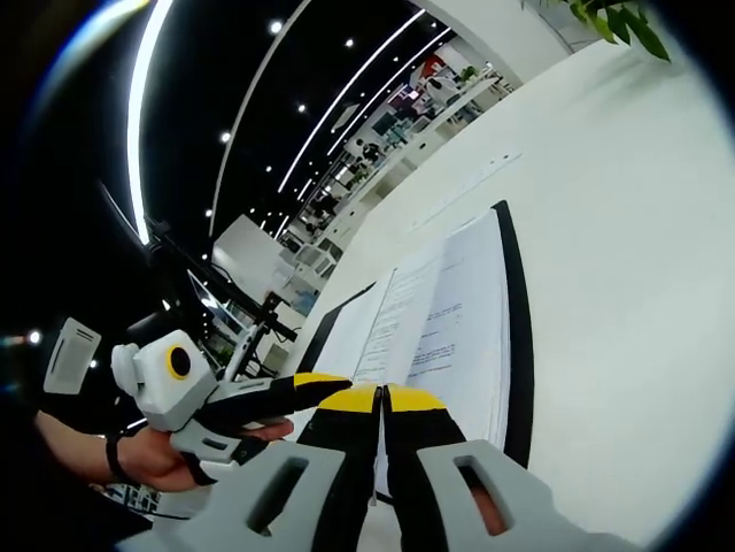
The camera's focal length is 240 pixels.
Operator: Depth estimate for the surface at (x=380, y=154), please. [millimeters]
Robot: Depth: 4920 millimeters.
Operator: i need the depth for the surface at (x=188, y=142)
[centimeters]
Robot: That's 200.5 centimeters.
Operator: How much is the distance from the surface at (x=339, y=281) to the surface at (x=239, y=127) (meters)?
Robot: Approximately 2.997 meters.
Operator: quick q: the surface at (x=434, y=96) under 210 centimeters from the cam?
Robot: nope
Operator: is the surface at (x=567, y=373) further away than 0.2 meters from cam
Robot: nope
